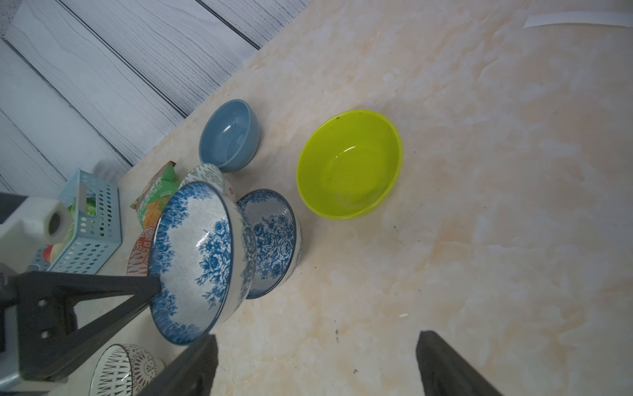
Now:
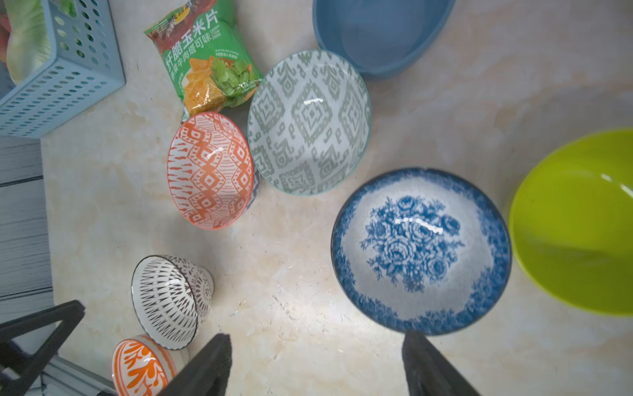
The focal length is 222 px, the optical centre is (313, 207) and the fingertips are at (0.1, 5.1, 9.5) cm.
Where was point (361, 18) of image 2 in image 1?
[223, 143]
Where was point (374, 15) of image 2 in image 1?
[231, 141]
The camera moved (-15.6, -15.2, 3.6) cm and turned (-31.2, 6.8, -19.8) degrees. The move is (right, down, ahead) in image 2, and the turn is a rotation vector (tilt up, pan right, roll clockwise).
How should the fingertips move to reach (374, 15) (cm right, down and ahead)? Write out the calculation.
Match in image 1: (231, 141)
Lens distortion: small
Without the rotation = (231, 141) rotated by (31.2, -6.8, 19.8) degrees = (221, -99)
Shift in x = 221 - 374 = -153 px
Pixels from centre = 221 - 313 = -92 px
Depth = (focal length · move right - pixels from centre · move ahead) / shift = (222 · (-15.6) - (-92) · 3.6) / (-153) = (-3463.2 - (-331.2)) / (-153) = -3132 / (-153) = 20.5 cm
Right of the camera ≈ 5.6 cm
Down from the camera ≈ -16.6 cm
Offset = (right, down, depth) - fingertips = (5.6, -16.6, 20.5) - (0.1, 5.1, 9.5) = (5.5, -21.7, 11.0) cm
Between the fingers? no
